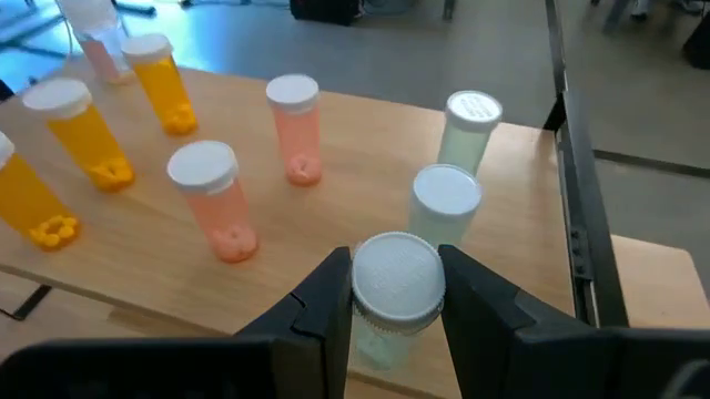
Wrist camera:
Q: If you swept your gaze across the photo from one side edge to the other, which edge, left or right, should you start from to reach the bottle at (58,99) as early as possible?
A: left
Q: Which direction, right or left, is a sideways-moving arm going if it passes over the white cap at (397,267) before the bottle at (58,99)?
A: left
Q: In top-left-origin pixel coordinates, is the y of the white cap at (397,267) minus the y of the bottle at (58,99) negative or positive?
A: positive
